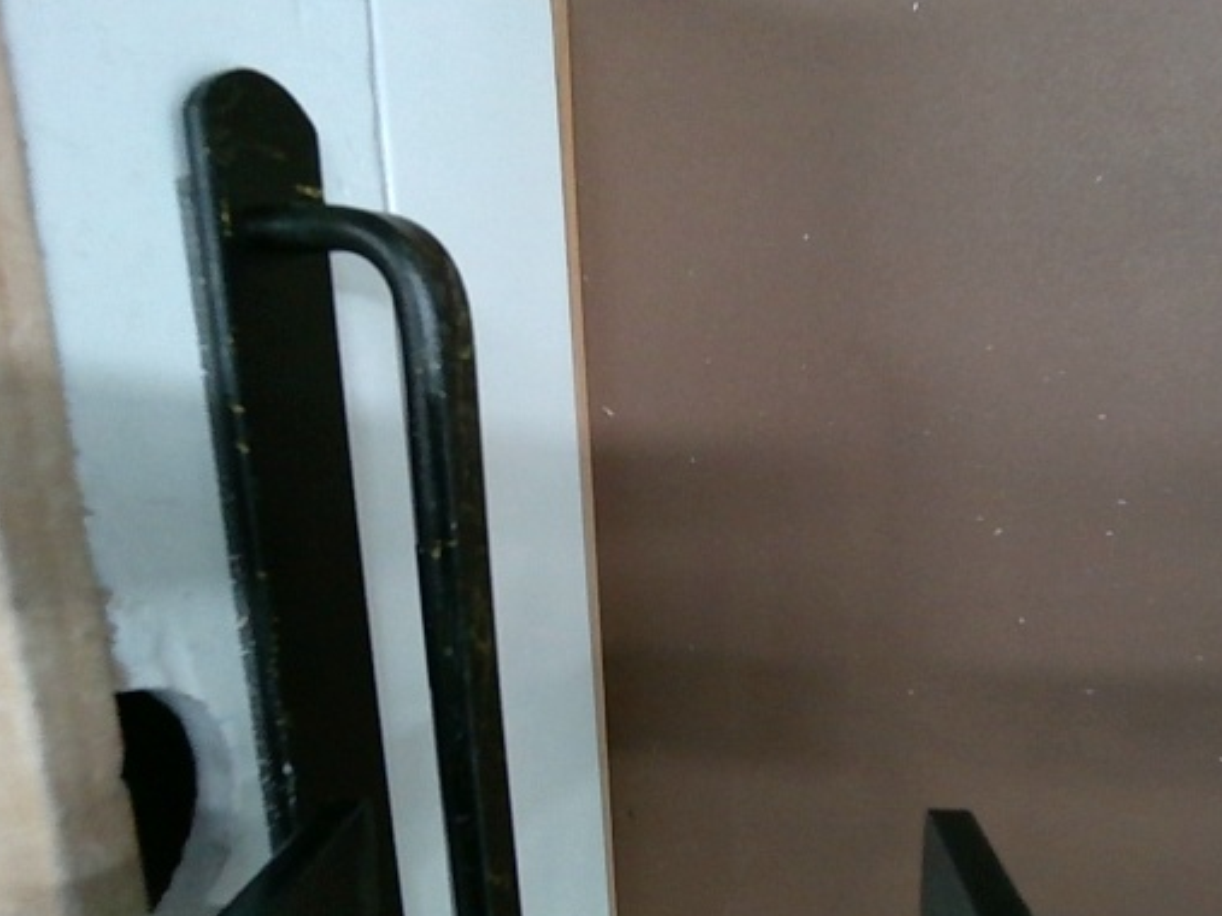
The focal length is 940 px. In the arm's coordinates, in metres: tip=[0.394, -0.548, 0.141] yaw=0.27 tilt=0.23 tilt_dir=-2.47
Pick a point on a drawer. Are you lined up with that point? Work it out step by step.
Drawer: at (476, 476)
Going straight down, the gripper lands at: (774, 614)
Gap right in the picture ≈ -0.025 m
Gap up in the picture ≈ 0.069 m
Picture right, in the arm's axes = (cos(yaw), sin(yaw)) = (cos(0.27), sin(0.27)) = (0.964, 0.267)
Picture up, in the arm's axes = (-sin(yaw), cos(yaw)) = (-0.267, 0.964)
Move = gap right · picture right + gap up · picture up = -0.025 · (0.964, 0.267) + 0.069 · (-0.267, 0.964) = (-0.043, 0.060) m
New position = tip + move = (0.394, -0.548) + (-0.043, 0.060) = (0.351, -0.488) m
Distance to move = √((-0.043)² + 0.060²) = 0.074 m
Lined up (within 0.02 m)? 0.074 ≥ 0.02, so no
